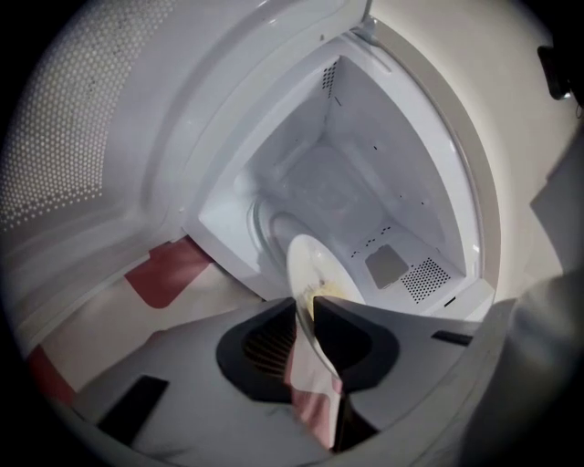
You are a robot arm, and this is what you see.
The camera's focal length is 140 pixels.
Estimate the camera's range to the plate. Give it in centimeters.

around 15.0 cm

From the camera, how far is the spot at 254,173, in centimeters?

around 20.8 cm

